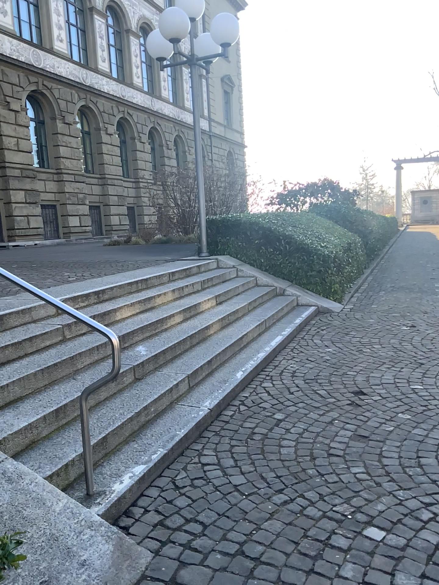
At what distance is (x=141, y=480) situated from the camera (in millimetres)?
2779

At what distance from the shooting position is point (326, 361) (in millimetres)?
4973

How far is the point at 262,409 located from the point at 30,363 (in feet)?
5.90

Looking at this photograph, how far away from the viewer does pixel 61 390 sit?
330 cm

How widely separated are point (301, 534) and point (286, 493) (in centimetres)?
35

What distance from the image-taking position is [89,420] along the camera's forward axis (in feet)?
10.4

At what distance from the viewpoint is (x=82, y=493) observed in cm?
256

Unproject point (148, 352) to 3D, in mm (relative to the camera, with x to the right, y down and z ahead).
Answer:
(-615, 579, 4273)

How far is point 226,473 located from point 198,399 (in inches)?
38.1

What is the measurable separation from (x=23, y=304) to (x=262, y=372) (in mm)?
2296

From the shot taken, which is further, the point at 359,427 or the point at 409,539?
the point at 359,427

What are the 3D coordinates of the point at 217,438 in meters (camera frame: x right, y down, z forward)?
(-0.01, 1.05, 3.36)

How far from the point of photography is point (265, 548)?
226 cm

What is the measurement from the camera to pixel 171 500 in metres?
2.64

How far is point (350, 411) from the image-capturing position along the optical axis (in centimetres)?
376

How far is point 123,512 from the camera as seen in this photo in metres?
2.53

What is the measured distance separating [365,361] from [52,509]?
11.4ft

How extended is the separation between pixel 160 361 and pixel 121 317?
0.72 m

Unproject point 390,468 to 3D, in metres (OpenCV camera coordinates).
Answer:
(1.02, 1.08, 2.88)
